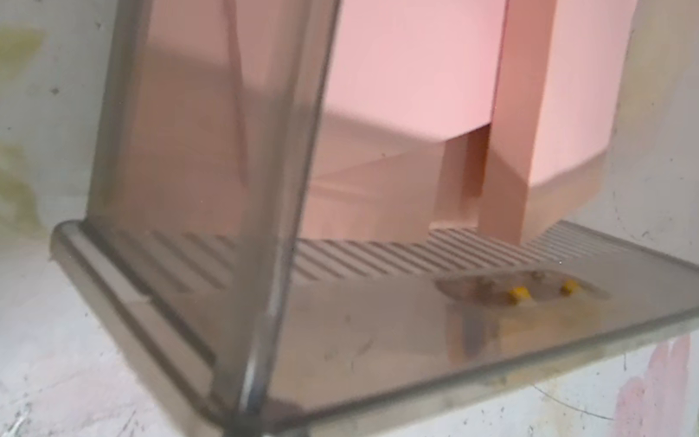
Which lies at the greater depth: the surface at [564, 28] or the surface at [76, 86]? Answer: The surface at [564, 28].
Is the surface at [279, 384] less than 200 mm from the camera? Answer: Yes.
What's the camera depth reading for the surface at [1, 315] in millimetres? Answer: Approx. 110 mm.
How much distance separates the camera from the surface at [448, 68] in millimetres? Answer: Approx. 133 mm.
How far into the scene is the surface at [534, 22], counting from the camera in millimetres? Answer: Approx. 138 mm.
Based on this photo, what's the distance between the surface at [279, 384] and the surface at [534, 22] in millimetres? Answer: Approx. 98 mm.
At what distance from the camera does the surface at [64, 187] appear in millimetres? Answer: Approx. 113 mm.
